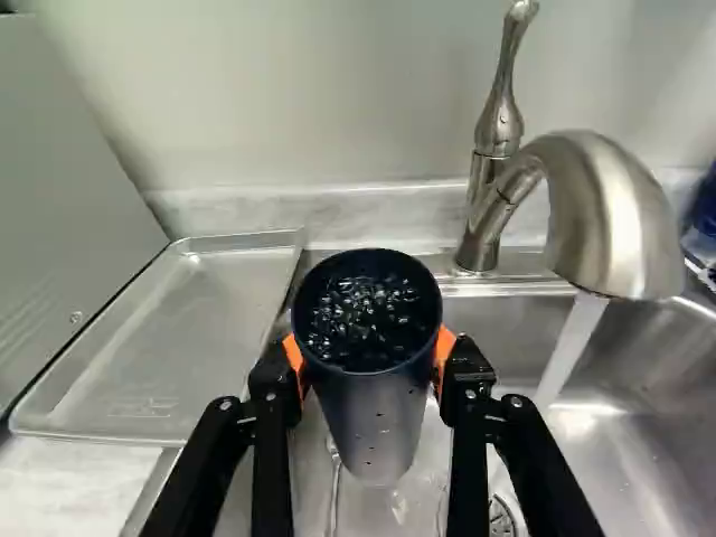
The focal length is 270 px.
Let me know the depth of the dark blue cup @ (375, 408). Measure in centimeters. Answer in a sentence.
The camera sees the dark blue cup @ (375, 408) at a depth of 11.3 cm.

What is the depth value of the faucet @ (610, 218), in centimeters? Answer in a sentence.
The faucet @ (610, 218) sits 11.3 cm from the camera.

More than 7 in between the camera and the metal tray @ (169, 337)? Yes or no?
yes

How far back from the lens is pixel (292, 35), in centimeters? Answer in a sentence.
The camera sees pixel (292, 35) at a depth of 31.2 cm.

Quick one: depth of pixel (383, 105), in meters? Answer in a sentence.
The z-distance from the camera to pixel (383, 105) is 0.353 m.

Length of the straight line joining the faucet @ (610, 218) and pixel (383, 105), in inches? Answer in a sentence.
Measured in 3D, the distance from the faucet @ (610, 218) to pixel (383, 105) is 12.8 in.

